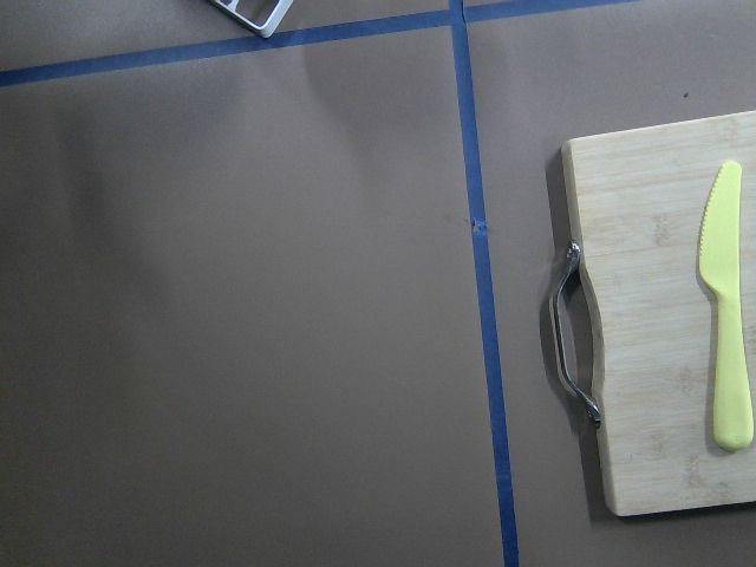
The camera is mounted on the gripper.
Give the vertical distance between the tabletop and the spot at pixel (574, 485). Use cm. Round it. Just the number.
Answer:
0
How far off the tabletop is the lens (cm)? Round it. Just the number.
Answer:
35
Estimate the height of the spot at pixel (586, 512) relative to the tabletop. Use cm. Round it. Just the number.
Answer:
0
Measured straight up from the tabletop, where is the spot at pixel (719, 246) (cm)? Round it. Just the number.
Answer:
2
